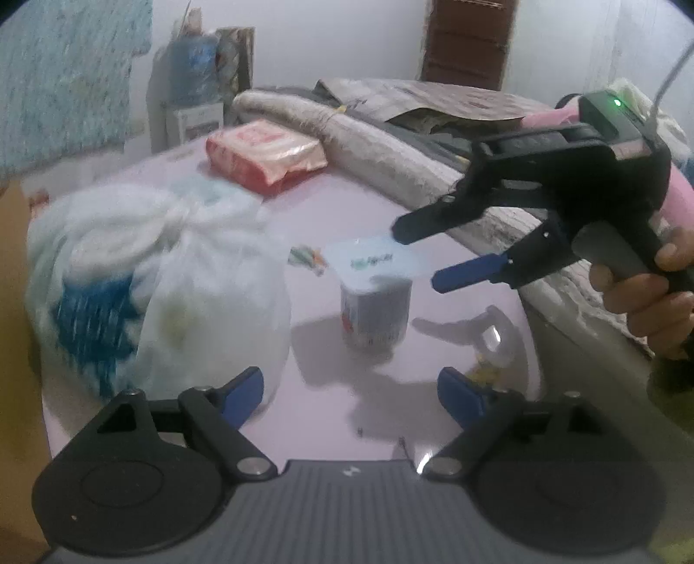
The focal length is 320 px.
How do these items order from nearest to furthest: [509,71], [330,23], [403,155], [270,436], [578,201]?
[578,201] → [270,436] → [403,155] → [330,23] → [509,71]

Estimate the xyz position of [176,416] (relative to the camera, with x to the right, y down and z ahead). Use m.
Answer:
(-0.052, 0.036, 0.084)

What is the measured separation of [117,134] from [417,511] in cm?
195.3

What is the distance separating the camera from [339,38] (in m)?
1.770

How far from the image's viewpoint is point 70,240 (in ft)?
0.469

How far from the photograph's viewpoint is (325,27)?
1.637 metres

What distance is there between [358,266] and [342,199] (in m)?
0.217

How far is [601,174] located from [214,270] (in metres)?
0.206

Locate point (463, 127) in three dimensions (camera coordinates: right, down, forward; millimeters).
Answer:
(241, -358, 593)

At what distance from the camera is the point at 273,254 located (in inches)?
9.21

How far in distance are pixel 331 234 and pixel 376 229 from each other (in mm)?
51

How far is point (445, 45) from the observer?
2114 mm

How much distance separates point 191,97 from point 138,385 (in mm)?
1692

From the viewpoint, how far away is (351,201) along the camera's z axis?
39.6cm

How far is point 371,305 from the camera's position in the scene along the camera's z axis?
210 mm

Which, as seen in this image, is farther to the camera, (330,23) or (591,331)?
(330,23)

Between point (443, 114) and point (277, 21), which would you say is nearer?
point (443, 114)

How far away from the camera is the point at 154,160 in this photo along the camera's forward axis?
50.3 cm

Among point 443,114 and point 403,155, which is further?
point 443,114

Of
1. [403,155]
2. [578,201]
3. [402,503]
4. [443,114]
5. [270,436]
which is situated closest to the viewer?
[402,503]

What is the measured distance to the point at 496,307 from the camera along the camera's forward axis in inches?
11.26

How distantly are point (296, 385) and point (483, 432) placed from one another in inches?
6.38

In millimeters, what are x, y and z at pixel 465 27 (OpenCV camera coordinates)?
(966, -2246, 1895)
